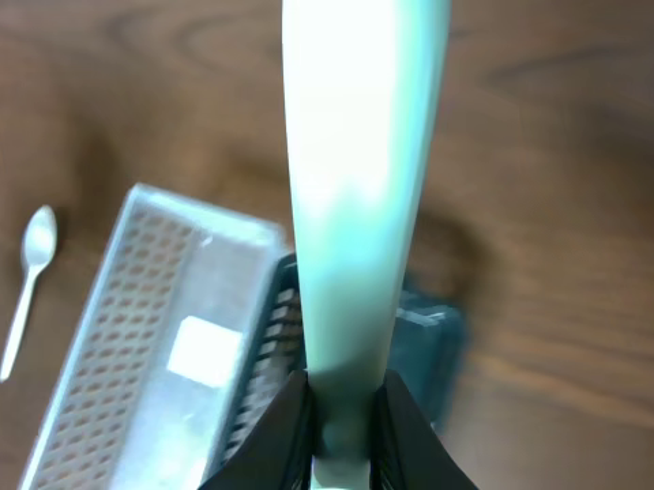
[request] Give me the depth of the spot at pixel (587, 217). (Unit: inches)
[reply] Its depth is about 13 inches.
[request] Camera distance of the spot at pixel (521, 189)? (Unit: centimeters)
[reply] It's 34 centimeters away.
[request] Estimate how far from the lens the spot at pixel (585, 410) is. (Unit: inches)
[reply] 12 inches.
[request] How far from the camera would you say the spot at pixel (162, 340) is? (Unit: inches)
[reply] It's about 16 inches away.
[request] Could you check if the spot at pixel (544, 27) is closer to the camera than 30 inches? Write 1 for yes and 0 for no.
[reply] 1
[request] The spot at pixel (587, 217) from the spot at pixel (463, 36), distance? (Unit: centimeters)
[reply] Roughly 18 centimeters.
